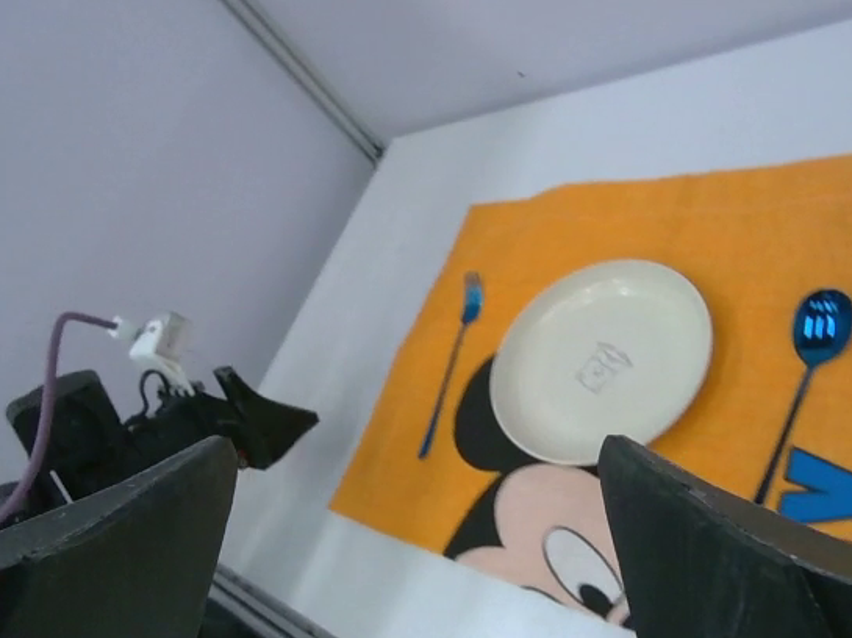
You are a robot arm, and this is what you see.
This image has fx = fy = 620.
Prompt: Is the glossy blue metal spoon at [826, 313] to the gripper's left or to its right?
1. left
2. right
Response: 2.

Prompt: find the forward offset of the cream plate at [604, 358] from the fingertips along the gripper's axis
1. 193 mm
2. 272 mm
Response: 2.

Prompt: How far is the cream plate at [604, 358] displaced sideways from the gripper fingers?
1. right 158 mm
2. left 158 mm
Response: 1.

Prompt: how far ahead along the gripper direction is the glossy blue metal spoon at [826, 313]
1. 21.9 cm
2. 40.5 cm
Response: 1.

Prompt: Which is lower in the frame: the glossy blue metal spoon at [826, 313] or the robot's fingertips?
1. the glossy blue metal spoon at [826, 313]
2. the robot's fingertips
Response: 2.

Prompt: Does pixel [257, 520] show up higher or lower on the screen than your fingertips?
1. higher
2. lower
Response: 2.

